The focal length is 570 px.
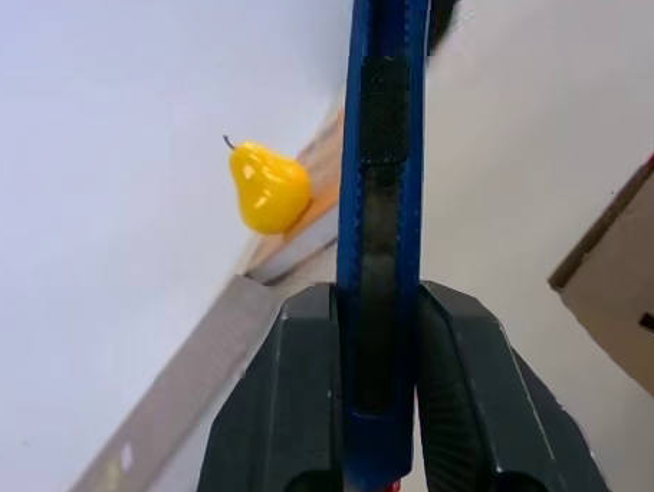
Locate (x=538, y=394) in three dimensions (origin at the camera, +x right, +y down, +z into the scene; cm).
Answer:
(2.5, 1.8, 6.7)

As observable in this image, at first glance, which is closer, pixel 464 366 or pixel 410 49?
pixel 464 366

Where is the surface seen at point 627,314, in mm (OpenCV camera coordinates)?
(55, 13, 102)

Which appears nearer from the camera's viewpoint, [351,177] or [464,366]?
[464,366]

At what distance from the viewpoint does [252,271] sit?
1.736 feet

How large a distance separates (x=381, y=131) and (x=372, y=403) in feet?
0.15

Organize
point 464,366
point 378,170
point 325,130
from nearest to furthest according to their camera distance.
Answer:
point 464,366
point 378,170
point 325,130

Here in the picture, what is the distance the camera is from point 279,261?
494 millimetres

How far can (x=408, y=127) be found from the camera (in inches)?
3.77

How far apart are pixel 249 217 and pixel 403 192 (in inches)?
16.49

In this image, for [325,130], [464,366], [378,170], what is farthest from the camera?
[325,130]

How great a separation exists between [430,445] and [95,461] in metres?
0.52

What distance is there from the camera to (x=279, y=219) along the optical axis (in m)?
0.50

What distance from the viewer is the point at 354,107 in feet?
0.33

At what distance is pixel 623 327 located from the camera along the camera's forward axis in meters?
0.10

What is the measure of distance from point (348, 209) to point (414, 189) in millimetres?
11

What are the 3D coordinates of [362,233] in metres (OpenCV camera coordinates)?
(0.006, -0.002, 0.092)

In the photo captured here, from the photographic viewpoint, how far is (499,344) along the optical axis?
72 millimetres

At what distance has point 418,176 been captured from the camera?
93mm

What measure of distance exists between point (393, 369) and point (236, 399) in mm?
27

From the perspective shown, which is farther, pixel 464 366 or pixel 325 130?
pixel 325 130

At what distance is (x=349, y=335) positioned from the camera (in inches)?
3.38
